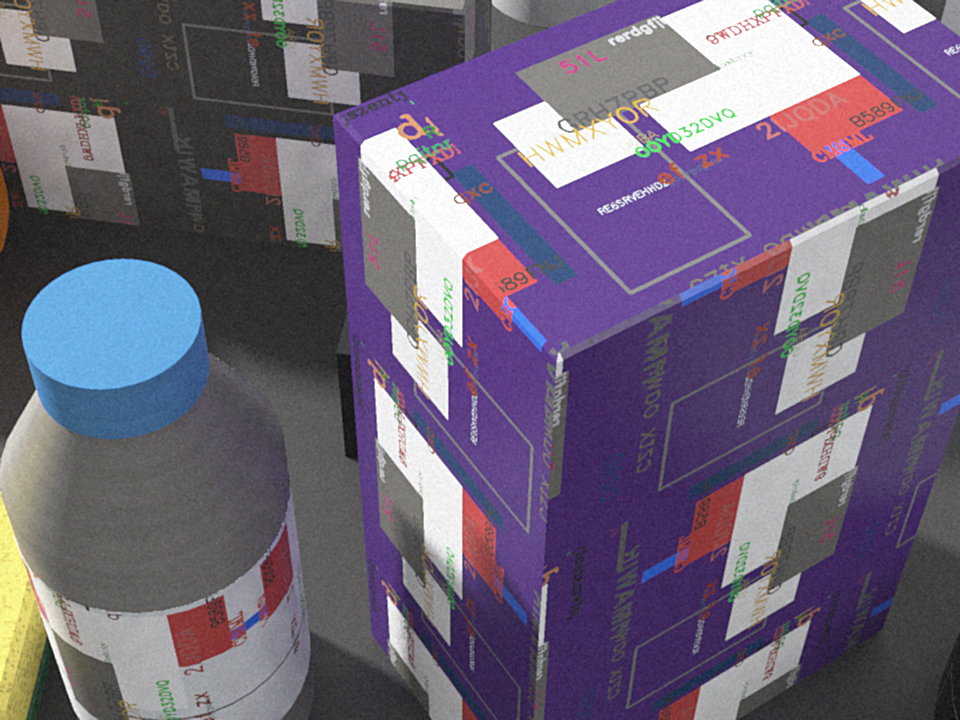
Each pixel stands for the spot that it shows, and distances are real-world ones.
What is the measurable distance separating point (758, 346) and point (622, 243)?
3.1 centimetres

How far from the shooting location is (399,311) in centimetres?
27.9

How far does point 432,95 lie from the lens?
27.0cm

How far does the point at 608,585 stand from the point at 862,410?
0.057 m

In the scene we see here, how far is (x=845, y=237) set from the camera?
10.07 inches

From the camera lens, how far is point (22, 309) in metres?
0.451

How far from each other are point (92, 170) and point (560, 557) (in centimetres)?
23.7

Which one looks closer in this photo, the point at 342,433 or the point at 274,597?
the point at 274,597

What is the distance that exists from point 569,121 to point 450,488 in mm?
69

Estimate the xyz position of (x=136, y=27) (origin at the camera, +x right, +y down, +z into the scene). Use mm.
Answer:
(-86, -83, 418)

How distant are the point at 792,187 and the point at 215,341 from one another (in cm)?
22.3

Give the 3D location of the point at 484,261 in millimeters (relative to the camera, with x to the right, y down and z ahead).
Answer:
(1, -14, 245)

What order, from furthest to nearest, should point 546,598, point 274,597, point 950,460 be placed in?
point 950,460 → point 274,597 → point 546,598

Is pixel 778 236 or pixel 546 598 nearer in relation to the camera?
pixel 778 236

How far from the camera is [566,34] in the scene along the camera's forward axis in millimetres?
281

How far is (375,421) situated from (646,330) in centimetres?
8.7

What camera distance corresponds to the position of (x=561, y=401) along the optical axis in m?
0.240

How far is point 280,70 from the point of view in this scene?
16.53 inches

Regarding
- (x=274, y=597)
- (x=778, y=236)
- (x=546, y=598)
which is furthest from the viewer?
(x=274, y=597)

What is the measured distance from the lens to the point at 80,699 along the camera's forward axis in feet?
1.113

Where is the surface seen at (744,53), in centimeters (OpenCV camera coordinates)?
(4.4, -5.1, 27.8)

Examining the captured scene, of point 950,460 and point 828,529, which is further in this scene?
point 950,460

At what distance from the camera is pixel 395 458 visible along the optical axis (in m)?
0.314
